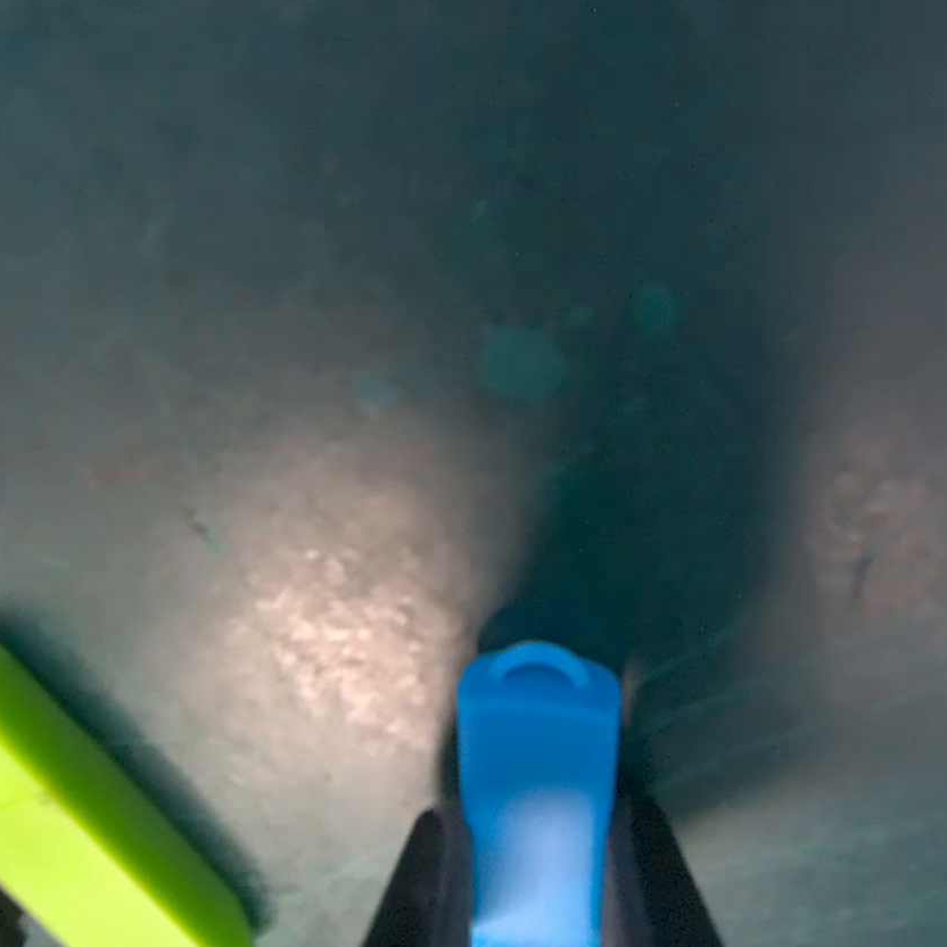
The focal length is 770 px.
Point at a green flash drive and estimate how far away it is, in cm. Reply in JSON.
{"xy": [24, 791], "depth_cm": 9.4}
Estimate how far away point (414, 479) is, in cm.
8.0
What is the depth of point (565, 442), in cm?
7.7
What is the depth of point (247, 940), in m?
0.108
